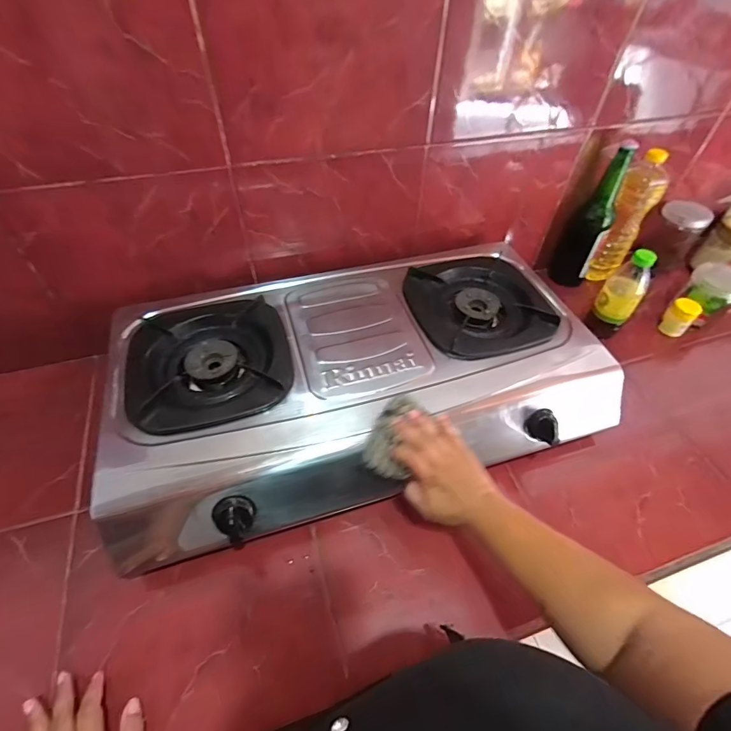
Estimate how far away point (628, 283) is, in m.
0.70
